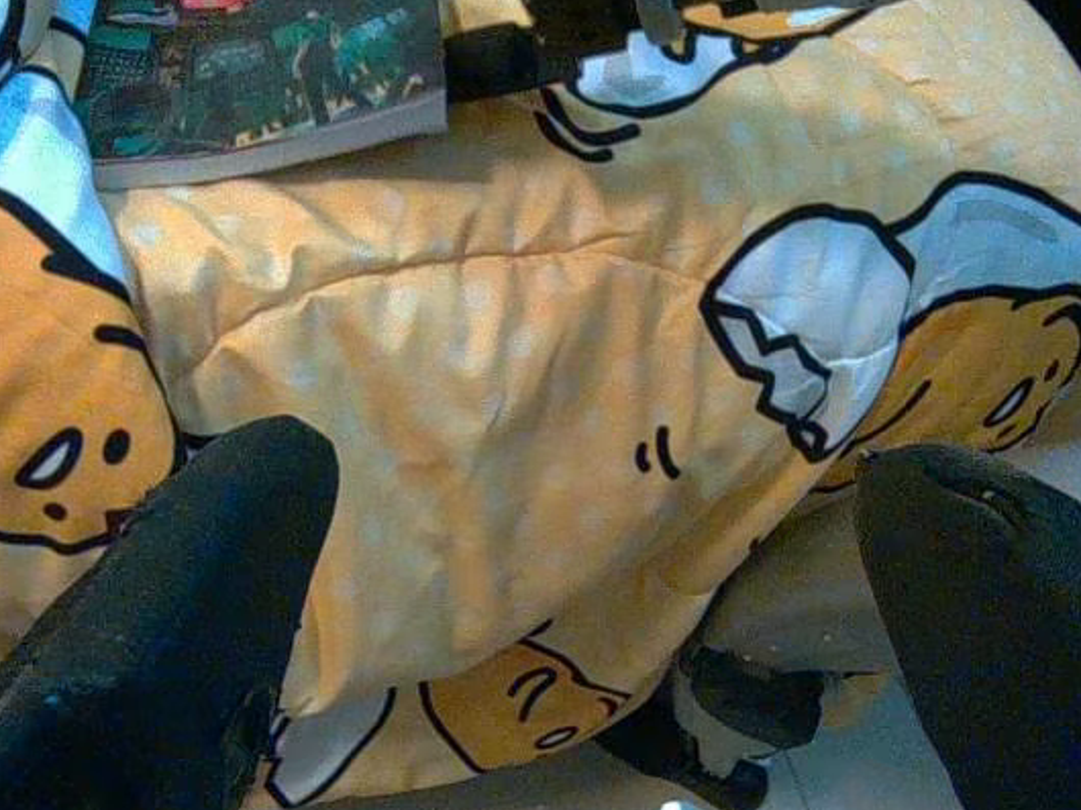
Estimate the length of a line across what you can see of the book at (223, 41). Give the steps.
Actual size ≈ 13.9 cm
Edge pixels: (86, 52), (440, 25)
Apparent size = √((440 - 86)² + (52 - 25)²) = 355 px
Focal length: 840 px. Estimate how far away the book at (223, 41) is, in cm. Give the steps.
Distance from the camera = focal length × actual size / apparent size = 840 × 13.9 / 355 = 32.9 cm
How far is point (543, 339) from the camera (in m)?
0.32
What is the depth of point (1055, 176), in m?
0.40
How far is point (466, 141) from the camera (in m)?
0.33
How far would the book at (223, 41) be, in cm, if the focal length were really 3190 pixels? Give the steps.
Distance from the camera = focal length × actual size / apparent size = 3190 × 13.9 / 355 = 124.9 cm
